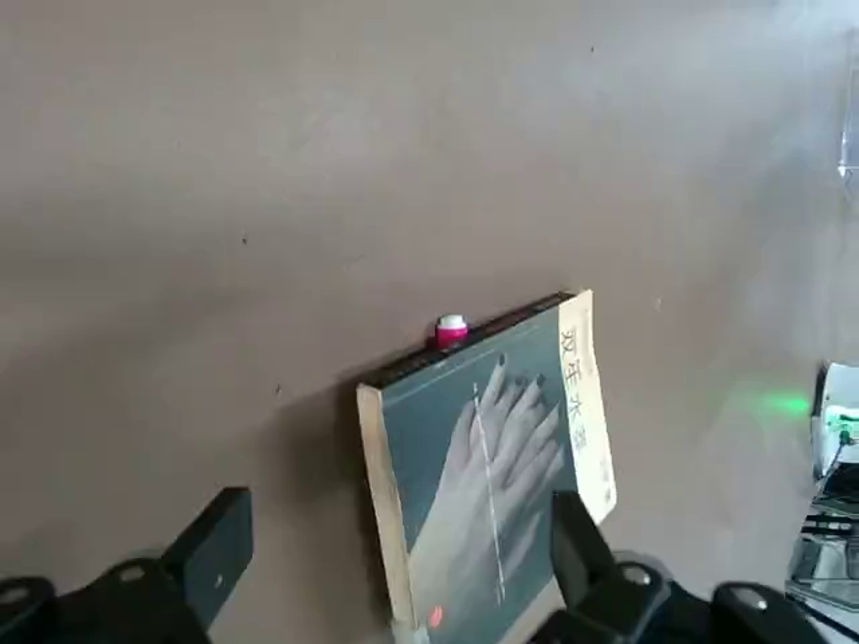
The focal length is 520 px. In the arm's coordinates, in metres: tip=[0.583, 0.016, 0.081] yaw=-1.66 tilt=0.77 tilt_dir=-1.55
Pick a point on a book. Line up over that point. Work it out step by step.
Book: pixel (481, 425)
Going straight down, the gripper lands at: (277, 445)
Offset right in the image: about 0.096 m
Offset up in the image: about -0.003 m
Image right, in the arm's axes = (cos(yaw), sin(yaw)) = (cos(-1.66), sin(-1.66)) = (-0.089, -0.996)
Image up, in the arm's axes = (-sin(yaw), cos(yaw)) = (0.996, -0.089)
Move = offset right * image right + offset up * image up = 0.096 * (-0.089, -0.996) + (-0.003) * (0.996, -0.089) = (-0.012, -0.095) m
New position = tip + move = (0.583, 0.016) + (-0.012, -0.095) = (0.571, -0.079) m
Length of the move = sqrt((-0.012)^2 + (-0.095)^2) = 0.096 m
Already lined up (within 0.02 m)? 0.096 >= 0.02, so no
